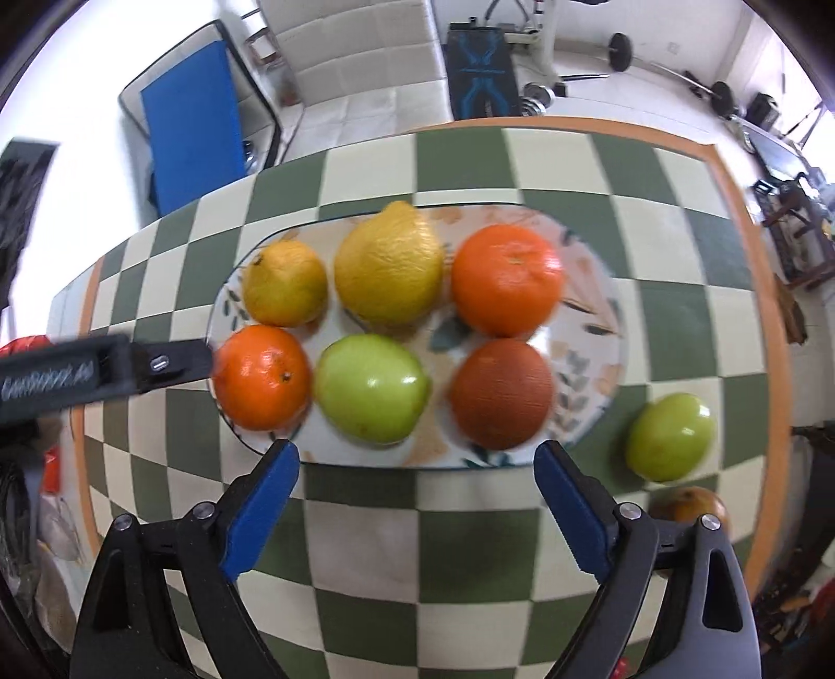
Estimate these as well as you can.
[request] Taking depth into account, what's the distance between the smaller lemon at <285, 281> and the larger lemon at <390, 262>, in m?
[reply] about 0.059 m
[request] Before I do anything, I need to know how wide the green fruit at <372, 387> is. Report lengths in m.
[reply] about 0.057 m
[request] Find the distance between the checkered cloth and the camera. Report lengths in m.
[reply] about 0.180 m
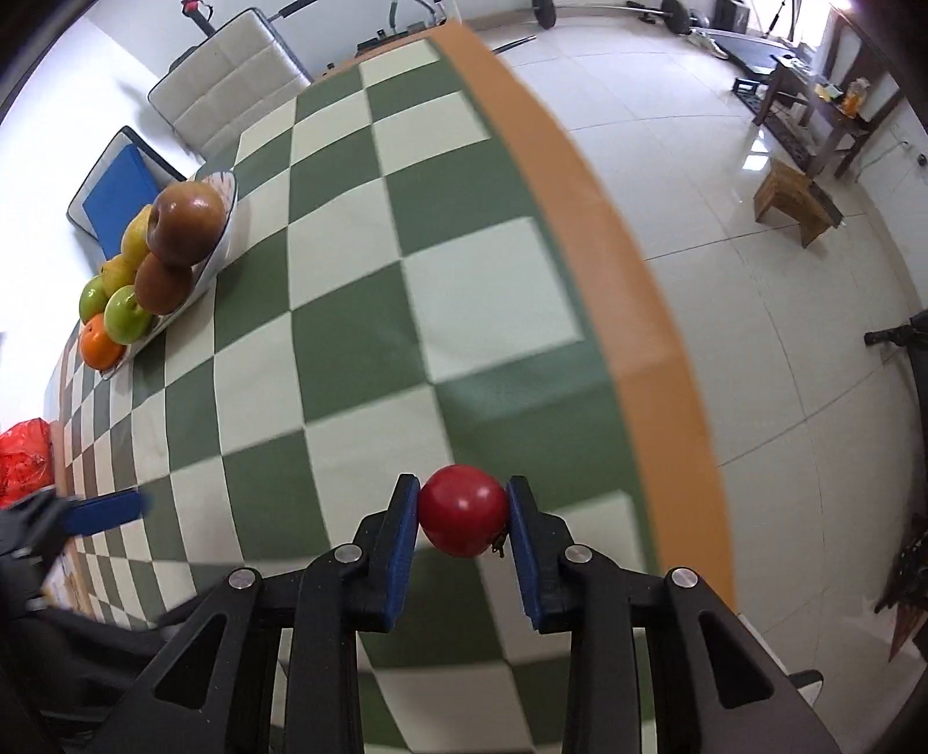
[request] Taking depth into account, what's the distance between the small red fruit at <462, 503> and the plate at <224, 181>, in m?
[reply] about 0.325 m
[request] Before I do anything, I need to know how wide the small red fruit at <462, 503> is. Report lengths in m.
[reply] about 0.029 m
[request] Find the distance between the small red fruit at <462, 503> and the camera. Report lengths in m.
[reply] about 0.106 m
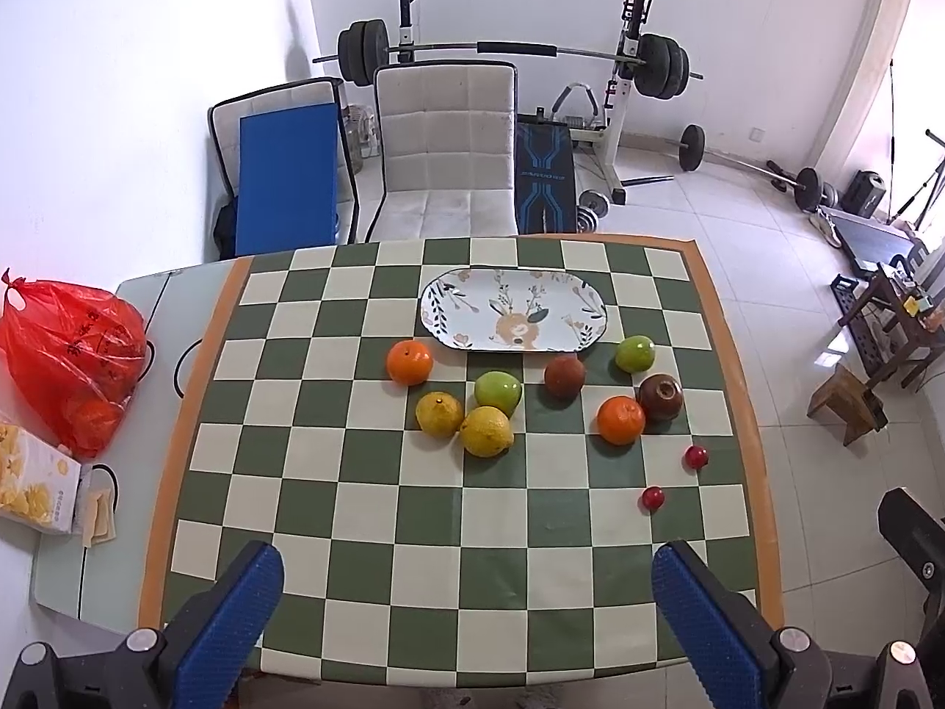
[request] Find the distance between the oval patterned plate and the camera. Report lengths in m.
[reply] about 0.659 m
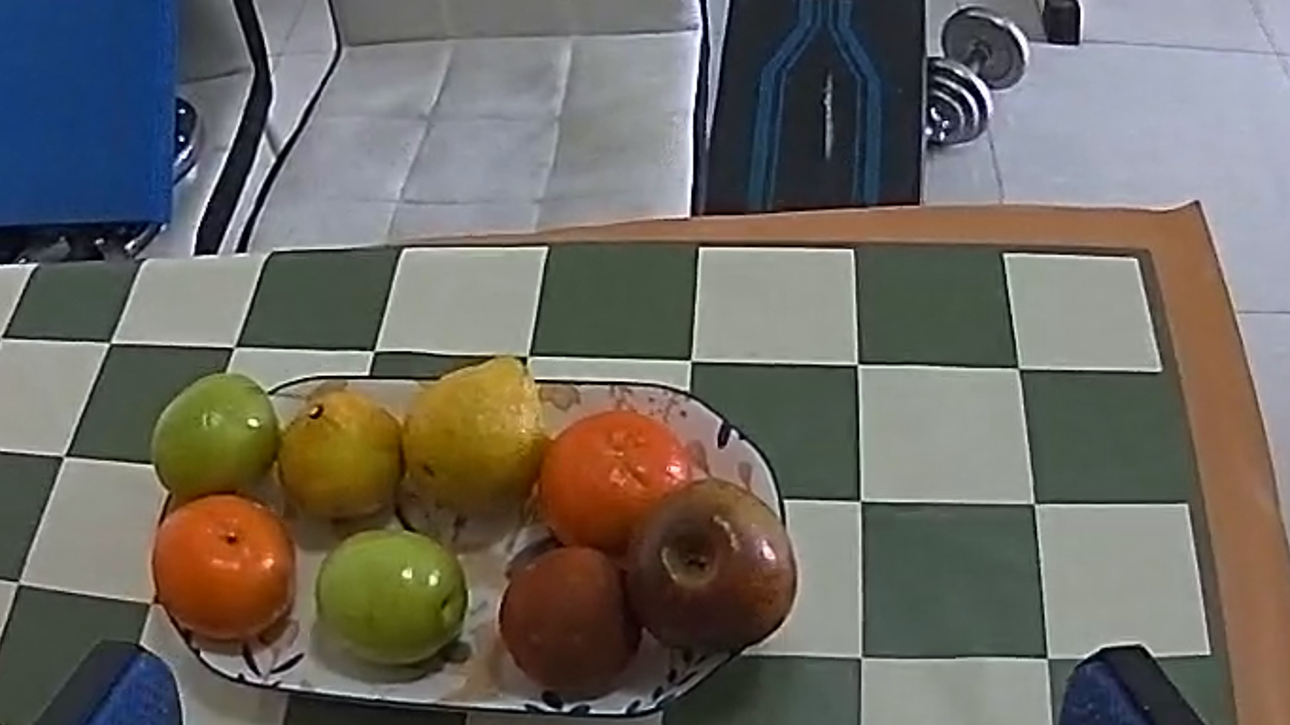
[request] Find the distance between the brown round fruit at <565, 622> and the camera. Report lengths in m.
[reply] about 0.420 m
